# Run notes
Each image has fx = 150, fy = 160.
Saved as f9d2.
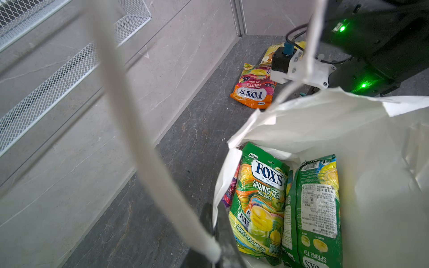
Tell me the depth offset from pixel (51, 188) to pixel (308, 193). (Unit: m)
-0.185
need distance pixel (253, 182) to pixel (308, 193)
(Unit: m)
0.068
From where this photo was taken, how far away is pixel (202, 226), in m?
0.069
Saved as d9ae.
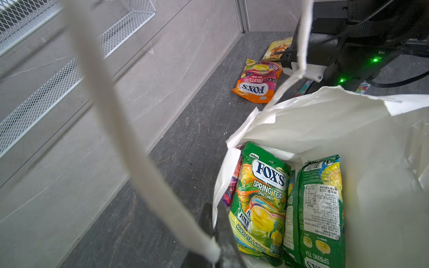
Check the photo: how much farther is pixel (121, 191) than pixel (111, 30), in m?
0.129
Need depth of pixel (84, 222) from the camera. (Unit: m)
0.464
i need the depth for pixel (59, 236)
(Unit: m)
0.429
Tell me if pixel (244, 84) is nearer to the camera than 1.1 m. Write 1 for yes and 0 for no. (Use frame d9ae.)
1
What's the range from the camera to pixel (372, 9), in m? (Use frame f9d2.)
0.132
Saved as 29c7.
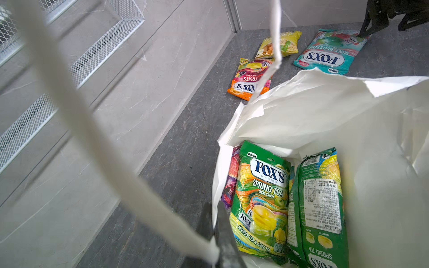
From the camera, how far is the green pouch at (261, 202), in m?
0.204
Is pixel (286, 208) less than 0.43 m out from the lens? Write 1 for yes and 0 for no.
1
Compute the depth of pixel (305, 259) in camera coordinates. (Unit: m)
0.161
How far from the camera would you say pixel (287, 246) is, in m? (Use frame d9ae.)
0.190
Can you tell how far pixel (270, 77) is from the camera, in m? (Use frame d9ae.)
0.459
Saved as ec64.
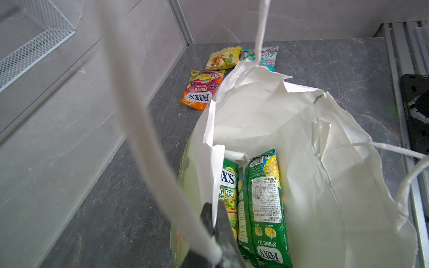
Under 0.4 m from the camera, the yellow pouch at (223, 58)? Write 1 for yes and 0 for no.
0
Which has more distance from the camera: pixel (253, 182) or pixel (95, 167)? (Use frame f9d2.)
pixel (95, 167)
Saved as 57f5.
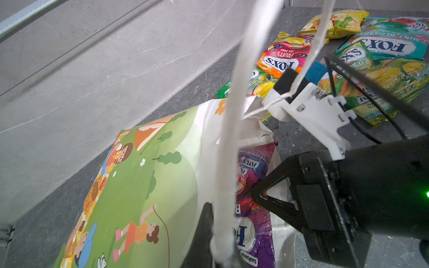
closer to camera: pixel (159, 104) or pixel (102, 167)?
pixel (102, 167)
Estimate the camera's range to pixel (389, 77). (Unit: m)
0.248
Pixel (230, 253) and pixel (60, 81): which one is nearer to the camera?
pixel (230, 253)
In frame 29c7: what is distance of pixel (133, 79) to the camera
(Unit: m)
0.452
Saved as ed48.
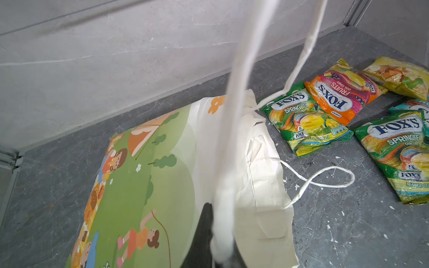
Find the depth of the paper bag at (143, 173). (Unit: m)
0.173
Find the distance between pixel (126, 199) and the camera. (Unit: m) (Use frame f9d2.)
0.452
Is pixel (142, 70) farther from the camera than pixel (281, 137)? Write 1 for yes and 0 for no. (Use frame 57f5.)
1
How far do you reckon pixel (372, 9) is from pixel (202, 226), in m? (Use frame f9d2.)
0.212
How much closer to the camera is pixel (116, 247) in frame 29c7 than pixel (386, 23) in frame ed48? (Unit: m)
0.082
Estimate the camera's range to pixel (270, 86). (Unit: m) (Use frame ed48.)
0.432
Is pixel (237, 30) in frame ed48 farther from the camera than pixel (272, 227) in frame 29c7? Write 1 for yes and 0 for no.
1
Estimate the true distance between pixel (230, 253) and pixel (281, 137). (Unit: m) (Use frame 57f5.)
0.271
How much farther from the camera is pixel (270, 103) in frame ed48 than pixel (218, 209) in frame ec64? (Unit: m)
0.296
